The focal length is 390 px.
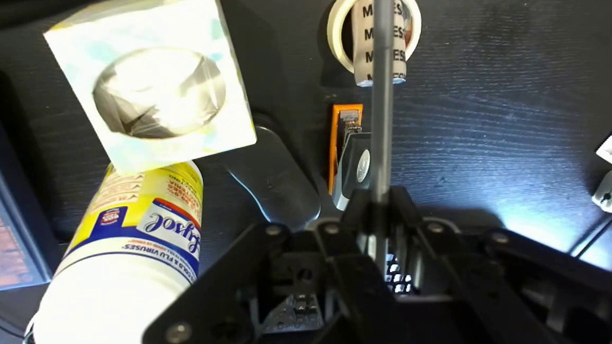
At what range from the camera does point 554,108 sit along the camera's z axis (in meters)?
0.51

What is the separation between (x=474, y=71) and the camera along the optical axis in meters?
0.46

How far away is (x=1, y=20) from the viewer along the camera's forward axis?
341 millimetres

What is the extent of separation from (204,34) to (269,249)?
191 millimetres

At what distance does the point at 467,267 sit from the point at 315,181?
1.293ft

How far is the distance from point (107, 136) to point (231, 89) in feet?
0.32

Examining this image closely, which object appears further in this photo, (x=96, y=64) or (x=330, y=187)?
(x=330, y=187)

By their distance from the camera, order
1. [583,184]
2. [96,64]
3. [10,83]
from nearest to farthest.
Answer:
[96,64]
[10,83]
[583,184]

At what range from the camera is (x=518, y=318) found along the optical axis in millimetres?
79

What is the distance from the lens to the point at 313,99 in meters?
0.44

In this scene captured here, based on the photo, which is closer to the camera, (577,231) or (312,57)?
(312,57)

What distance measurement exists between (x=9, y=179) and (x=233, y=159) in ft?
0.69

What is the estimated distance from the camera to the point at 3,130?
371 millimetres

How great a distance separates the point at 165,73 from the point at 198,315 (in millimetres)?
221

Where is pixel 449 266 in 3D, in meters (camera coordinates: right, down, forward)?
(0.037, 0.025, 0.100)

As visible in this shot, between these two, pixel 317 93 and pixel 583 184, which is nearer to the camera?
pixel 317 93

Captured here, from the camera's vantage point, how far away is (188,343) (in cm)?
8.0

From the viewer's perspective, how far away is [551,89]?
49.3 cm

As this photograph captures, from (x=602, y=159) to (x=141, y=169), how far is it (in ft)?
2.06

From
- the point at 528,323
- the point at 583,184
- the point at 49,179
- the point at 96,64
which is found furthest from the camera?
the point at 583,184

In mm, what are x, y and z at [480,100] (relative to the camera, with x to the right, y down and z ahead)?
(216, -89, 481)

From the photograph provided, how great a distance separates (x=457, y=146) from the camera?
50.9 centimetres

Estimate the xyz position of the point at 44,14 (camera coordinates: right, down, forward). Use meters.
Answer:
(-0.231, -0.139, 0.346)
